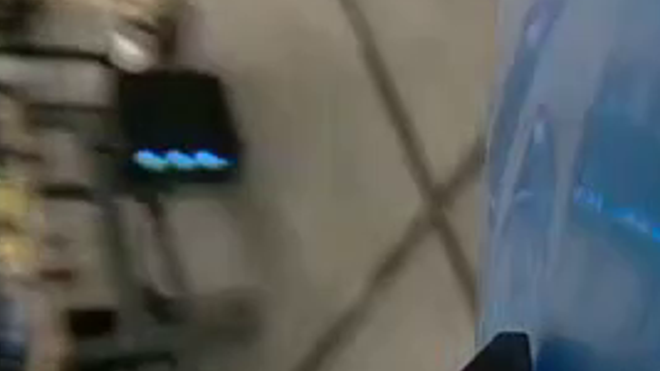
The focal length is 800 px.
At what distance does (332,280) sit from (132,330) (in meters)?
0.857

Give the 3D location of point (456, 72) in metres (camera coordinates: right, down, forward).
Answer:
(0.378, -0.335, 2.390)

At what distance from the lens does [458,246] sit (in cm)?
237.2

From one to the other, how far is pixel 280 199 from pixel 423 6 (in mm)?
1206

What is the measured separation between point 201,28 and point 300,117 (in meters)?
1.145

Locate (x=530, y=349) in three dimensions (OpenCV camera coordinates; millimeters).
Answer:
(25, 21, 97)

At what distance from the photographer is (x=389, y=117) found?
106.97 inches

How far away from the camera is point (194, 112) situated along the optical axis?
3.706 metres

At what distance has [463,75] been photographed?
2.352 meters

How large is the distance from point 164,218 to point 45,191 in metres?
0.532

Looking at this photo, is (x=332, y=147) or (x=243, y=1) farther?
(x=243, y=1)

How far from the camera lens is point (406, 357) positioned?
8.594 feet

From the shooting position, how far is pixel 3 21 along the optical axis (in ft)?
14.798

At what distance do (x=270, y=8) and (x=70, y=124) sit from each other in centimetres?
99.4

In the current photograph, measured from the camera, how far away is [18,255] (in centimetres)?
341.3

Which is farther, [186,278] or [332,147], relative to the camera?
[186,278]

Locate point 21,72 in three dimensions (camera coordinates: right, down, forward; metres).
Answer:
(-1.340, -0.494, 4.041)

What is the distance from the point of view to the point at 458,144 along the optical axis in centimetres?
237.7

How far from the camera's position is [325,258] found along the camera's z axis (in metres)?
3.105

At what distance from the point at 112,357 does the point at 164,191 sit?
2.749 feet
